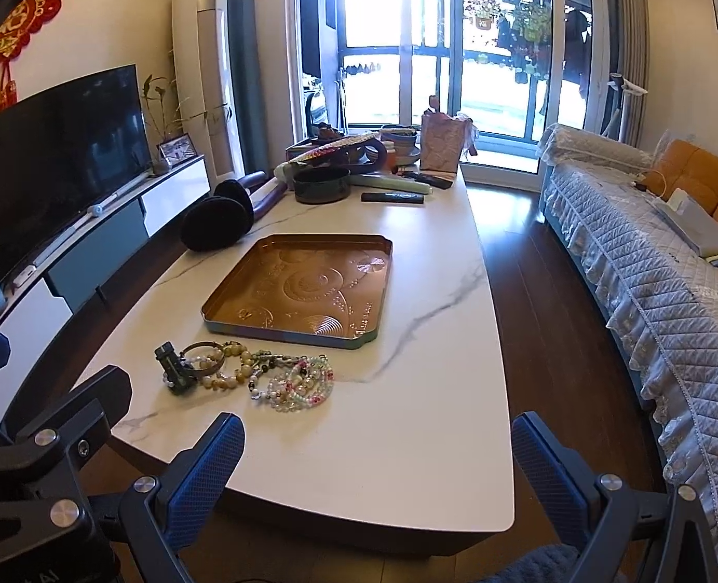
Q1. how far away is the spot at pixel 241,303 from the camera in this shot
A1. I'd estimate 45.9 centimeters.

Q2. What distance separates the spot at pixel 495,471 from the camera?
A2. Maybe 24.2 centimeters.

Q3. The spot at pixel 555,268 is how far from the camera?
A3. The camera is 123.2 centimeters from the spot at pixel 555,268.

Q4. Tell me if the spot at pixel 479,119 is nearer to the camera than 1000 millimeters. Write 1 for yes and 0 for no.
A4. 0

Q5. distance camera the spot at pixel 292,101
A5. 203.0 centimeters, roughly.

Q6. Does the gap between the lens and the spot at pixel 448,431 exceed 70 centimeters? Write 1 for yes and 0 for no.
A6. 0

